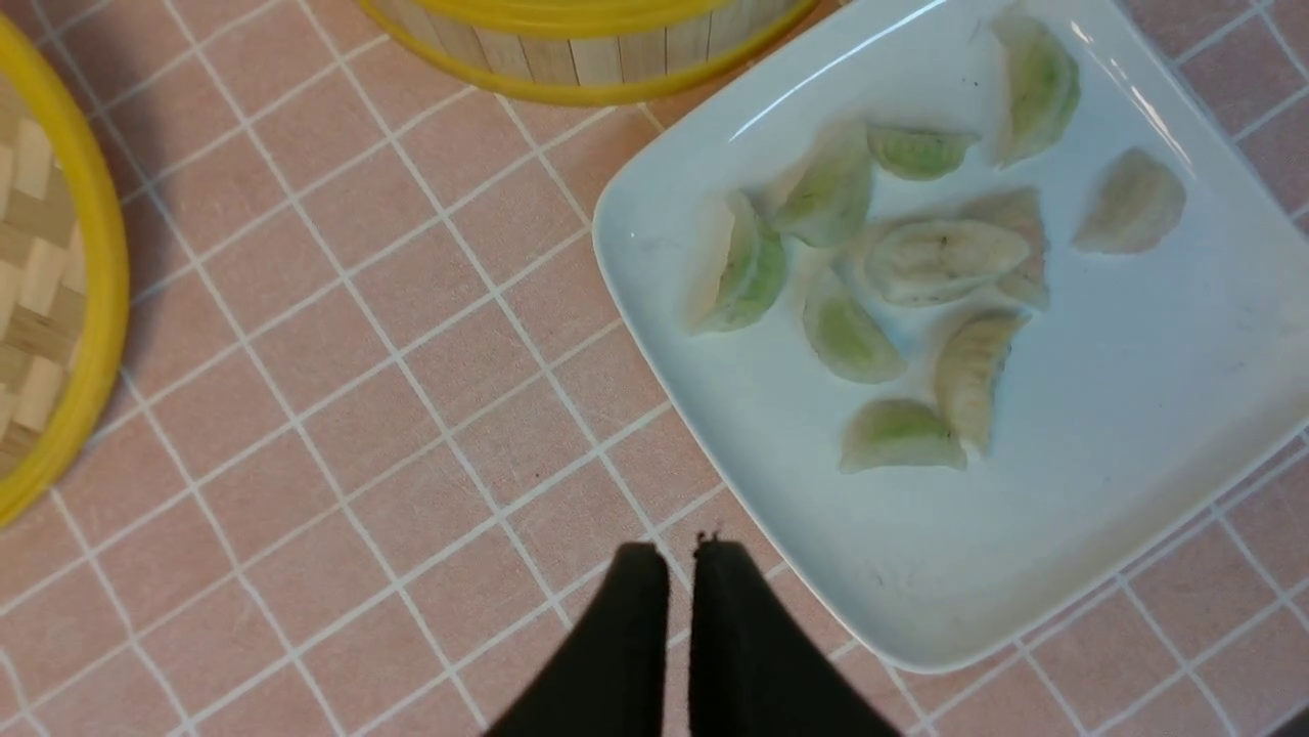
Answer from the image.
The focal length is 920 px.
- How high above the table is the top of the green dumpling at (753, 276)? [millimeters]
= 23
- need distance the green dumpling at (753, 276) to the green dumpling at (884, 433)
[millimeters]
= 79
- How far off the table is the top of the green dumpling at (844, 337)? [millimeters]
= 18
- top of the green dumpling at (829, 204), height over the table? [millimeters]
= 27
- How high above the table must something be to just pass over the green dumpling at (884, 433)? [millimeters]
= 17
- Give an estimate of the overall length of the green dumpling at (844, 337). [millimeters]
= 45
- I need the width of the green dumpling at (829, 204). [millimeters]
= 30
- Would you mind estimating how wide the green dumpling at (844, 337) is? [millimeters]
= 25
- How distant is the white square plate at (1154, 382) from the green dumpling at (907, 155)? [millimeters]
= 132
